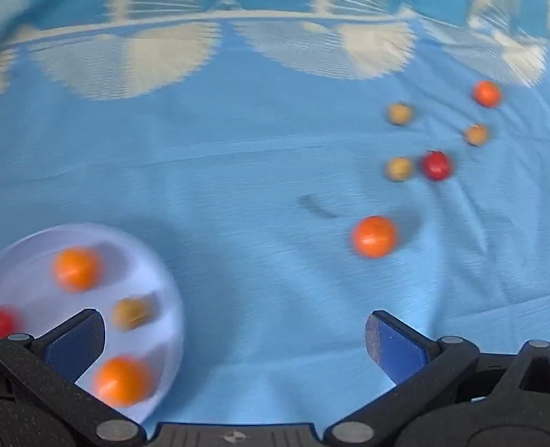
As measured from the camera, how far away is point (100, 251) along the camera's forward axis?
12.31 inches

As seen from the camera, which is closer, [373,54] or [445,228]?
[445,228]

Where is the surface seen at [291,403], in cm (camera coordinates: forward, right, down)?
(27.2, 1.4, 13.0)

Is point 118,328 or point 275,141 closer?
point 118,328

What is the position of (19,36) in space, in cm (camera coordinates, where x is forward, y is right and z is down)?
(43.1, -34.9, -26.1)

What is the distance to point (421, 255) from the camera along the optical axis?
0.348 m

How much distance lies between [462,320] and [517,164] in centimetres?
23.2

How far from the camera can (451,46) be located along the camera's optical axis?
1.751 feet

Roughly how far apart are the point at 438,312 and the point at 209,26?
0.455 meters

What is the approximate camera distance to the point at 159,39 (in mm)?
478

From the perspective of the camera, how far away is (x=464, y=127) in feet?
1.464

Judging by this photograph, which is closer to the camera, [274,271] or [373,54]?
[274,271]

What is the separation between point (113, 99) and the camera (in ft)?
1.386

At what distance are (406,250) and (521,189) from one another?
0.187 m

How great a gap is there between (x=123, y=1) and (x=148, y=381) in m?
0.477

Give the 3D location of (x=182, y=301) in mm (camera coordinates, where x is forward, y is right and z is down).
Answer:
(310, -73, 62)

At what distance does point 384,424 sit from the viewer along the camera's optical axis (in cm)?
6.4

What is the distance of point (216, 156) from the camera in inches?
15.48

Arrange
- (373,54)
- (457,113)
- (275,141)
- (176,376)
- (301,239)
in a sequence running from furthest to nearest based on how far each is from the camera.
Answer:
1. (373,54)
2. (457,113)
3. (275,141)
4. (301,239)
5. (176,376)

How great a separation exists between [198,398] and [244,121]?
283 mm

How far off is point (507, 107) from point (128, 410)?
0.571 m

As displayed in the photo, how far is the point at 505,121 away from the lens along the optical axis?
46.4cm

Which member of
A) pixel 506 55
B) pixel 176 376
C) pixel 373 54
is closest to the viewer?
pixel 176 376
